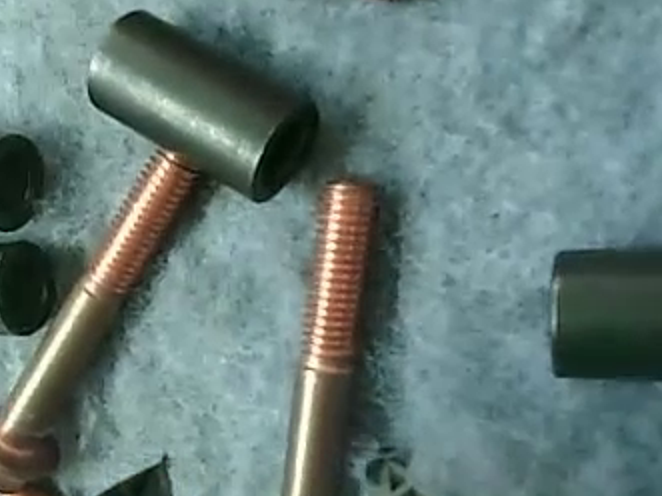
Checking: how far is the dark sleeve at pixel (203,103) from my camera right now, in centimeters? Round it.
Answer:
14 cm
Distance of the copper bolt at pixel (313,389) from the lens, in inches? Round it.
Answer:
6 in
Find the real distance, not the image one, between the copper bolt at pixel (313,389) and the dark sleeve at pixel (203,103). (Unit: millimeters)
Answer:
48 mm
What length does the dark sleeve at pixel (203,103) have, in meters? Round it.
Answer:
0.04 m
